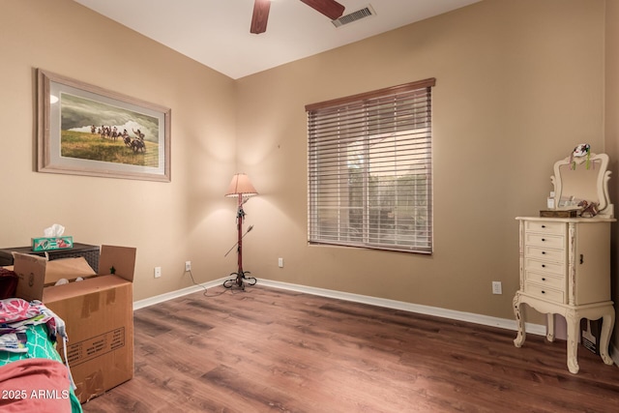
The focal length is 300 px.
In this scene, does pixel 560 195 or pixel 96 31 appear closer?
pixel 560 195

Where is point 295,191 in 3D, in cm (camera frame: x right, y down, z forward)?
(-18, -18, 385)

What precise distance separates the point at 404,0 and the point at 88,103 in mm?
3039

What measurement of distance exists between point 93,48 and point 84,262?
209 cm

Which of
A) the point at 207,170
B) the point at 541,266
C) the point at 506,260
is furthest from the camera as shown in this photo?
the point at 207,170

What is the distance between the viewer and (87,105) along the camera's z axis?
9.24ft

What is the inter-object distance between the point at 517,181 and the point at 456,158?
0.54 m

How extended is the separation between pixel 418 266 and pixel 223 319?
1.97 meters

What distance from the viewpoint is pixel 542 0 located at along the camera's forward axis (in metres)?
2.51

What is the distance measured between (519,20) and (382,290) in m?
2.76

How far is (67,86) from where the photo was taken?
2.67 meters

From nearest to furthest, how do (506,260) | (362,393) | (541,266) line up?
(362,393) → (541,266) → (506,260)

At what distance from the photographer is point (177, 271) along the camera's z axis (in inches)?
142

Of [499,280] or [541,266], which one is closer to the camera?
[541,266]

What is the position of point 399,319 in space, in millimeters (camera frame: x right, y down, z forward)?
(854, 1069, 2875)

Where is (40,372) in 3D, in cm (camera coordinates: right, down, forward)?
(-82, 51, 93)

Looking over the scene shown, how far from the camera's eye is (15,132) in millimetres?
2398

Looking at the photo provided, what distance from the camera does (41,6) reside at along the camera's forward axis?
2.52 metres

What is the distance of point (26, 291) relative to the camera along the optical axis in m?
1.47

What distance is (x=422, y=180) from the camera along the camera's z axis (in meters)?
3.06

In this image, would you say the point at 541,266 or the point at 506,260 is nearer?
the point at 541,266

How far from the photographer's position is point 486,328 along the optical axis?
2.65 m

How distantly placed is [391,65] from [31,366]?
136 inches
